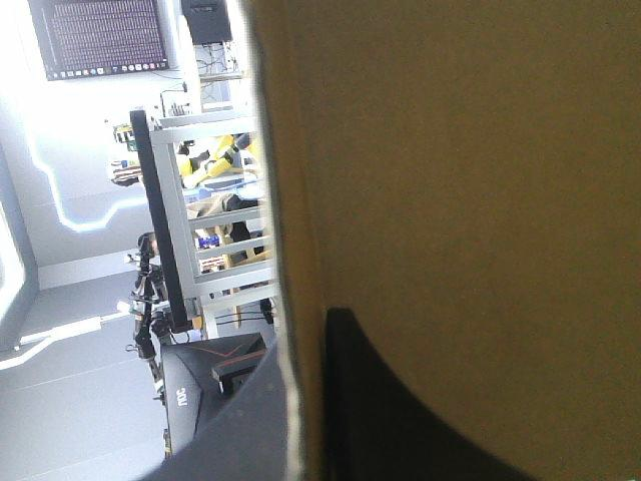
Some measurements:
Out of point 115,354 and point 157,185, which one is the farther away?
Point 115,354
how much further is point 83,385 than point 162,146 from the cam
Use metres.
Roughly 1.60 m
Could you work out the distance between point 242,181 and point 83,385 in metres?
Roughly 1.81 m
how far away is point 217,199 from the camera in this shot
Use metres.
Roughly 3.86 m
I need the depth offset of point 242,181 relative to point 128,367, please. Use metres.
Roughly 0.58 m
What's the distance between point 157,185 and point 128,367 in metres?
Roughly 2.17 m
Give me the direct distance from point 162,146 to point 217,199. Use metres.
Roughly 2.19 m
